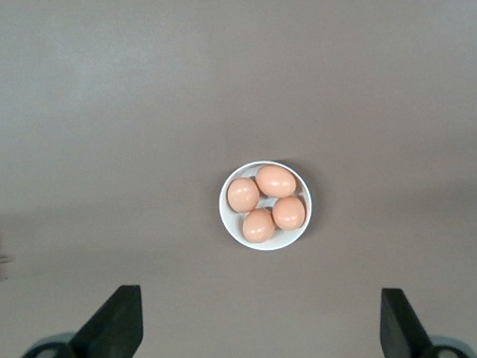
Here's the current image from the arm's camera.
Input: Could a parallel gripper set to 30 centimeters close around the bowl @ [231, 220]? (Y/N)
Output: Y
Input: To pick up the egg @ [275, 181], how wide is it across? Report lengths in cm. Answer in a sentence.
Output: I'd put it at 5.2 centimeters.
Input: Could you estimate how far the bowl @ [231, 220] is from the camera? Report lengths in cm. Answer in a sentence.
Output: That's 54.6 centimeters.
